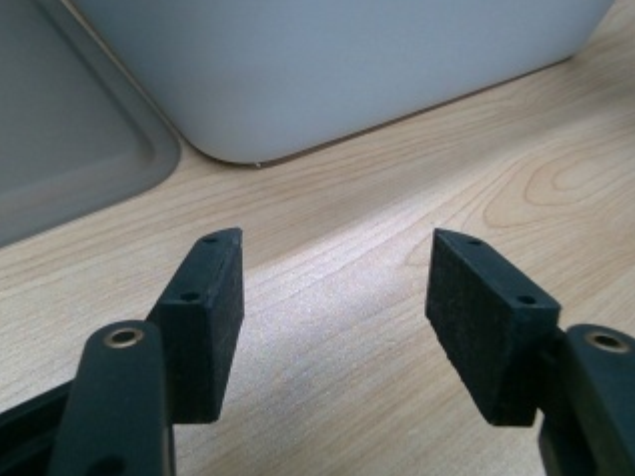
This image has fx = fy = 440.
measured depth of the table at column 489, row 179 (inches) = 8.1
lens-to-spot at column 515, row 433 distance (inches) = 5.1
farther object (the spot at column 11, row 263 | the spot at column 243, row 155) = spot at column 243, row 155
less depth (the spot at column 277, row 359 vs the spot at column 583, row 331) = spot at column 583, row 331
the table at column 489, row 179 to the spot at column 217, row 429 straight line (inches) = 6.3
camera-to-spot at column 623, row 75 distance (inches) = 12.1
